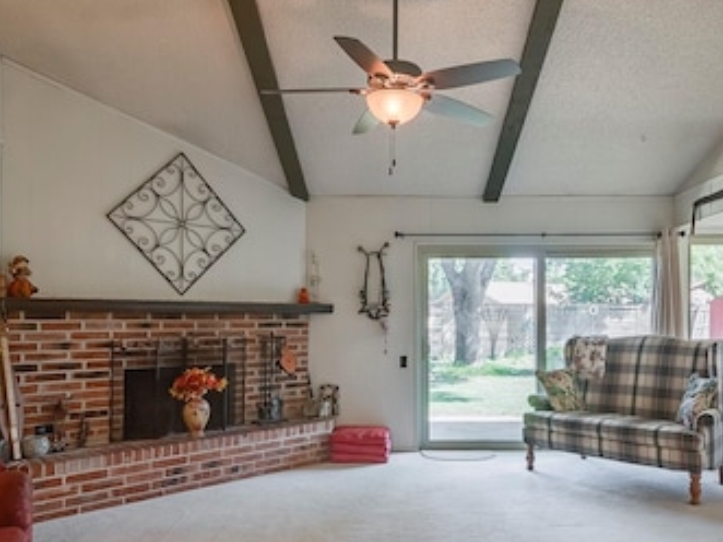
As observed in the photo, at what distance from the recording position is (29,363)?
164 inches

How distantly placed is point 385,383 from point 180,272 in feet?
6.65

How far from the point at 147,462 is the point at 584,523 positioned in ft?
9.35

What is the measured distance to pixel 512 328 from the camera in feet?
19.0

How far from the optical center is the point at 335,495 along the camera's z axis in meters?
4.31

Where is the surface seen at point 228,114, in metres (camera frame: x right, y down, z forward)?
(-0.97, -1.14, 4.89)

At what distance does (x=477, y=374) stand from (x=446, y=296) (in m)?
0.78

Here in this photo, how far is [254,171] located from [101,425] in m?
2.35

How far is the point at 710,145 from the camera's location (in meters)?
5.05

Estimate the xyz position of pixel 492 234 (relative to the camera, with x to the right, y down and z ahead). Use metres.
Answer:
(1.20, -0.32, 5.79)

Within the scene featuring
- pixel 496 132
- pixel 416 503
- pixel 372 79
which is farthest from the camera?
pixel 496 132

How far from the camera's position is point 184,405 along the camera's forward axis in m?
4.75

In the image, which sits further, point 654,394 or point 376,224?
point 376,224

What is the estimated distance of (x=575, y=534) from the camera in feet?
11.2

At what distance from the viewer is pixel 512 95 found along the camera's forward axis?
455 cm

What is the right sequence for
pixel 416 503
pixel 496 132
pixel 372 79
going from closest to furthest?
pixel 372 79, pixel 416 503, pixel 496 132

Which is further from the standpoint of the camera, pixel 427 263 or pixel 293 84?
pixel 427 263

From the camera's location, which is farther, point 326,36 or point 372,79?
point 326,36

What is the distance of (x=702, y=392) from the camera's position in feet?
13.7

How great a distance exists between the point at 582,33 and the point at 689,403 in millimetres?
2548

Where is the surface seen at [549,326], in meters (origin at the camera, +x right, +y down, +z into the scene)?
(1.73, 0.52, 5.76)

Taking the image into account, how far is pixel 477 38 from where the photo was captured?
163 inches

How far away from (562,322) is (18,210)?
4.37 metres
